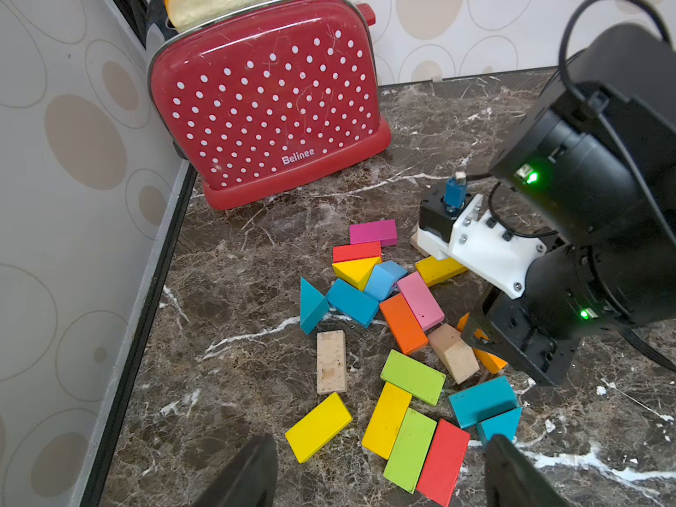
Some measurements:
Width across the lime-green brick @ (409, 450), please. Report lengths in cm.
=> Maybe 3.0 cm.
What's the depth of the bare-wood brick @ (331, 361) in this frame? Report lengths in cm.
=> Its depth is about 32.6 cm.
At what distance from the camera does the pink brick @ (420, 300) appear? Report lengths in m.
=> About 0.346 m.
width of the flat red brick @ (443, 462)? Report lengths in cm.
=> 3.1 cm, roughly.
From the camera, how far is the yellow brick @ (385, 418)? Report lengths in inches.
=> I'd estimate 11.7 in.
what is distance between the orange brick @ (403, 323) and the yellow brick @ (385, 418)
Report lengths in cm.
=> Somewhere around 9.2 cm.
